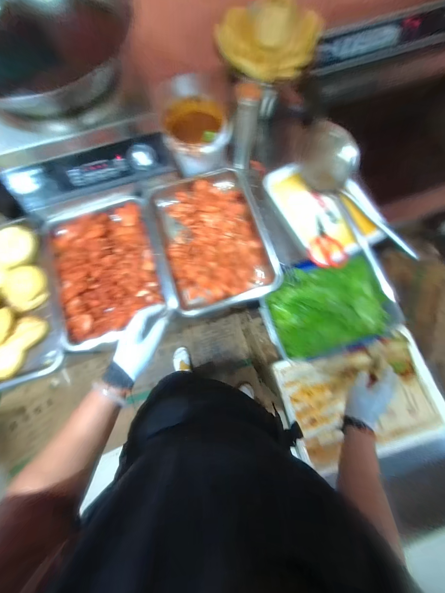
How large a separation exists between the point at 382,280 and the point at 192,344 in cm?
113.4

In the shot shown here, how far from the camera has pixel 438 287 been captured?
1410mm

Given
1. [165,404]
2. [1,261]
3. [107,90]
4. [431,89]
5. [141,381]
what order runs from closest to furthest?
1. [165,404]
2. [107,90]
3. [1,261]
4. [431,89]
5. [141,381]

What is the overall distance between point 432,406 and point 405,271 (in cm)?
122.4

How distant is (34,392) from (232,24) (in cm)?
230.7

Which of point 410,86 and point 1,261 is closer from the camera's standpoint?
point 1,261

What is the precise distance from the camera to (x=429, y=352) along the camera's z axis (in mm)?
1543

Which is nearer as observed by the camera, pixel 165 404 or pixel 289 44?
pixel 165 404

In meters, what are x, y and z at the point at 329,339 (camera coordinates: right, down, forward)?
(0.315, 0.127, 0.666)

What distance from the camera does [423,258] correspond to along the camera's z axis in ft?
4.764

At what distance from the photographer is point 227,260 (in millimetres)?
637

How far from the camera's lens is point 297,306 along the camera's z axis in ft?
2.305

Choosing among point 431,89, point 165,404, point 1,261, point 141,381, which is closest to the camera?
point 165,404

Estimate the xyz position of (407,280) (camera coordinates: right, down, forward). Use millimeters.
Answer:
(1302, -113, 1594)

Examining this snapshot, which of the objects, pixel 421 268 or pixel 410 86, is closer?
pixel 410 86

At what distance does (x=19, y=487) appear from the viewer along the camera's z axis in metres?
0.317

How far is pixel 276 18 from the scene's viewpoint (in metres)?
0.703

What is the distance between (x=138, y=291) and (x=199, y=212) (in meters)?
0.290

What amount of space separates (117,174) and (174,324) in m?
0.972

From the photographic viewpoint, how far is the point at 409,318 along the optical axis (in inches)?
63.82

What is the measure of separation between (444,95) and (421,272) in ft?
3.133

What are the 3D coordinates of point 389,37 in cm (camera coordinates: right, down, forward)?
(58.1, -90.2, 78.8)

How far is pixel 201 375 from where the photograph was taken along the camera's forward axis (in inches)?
53.36
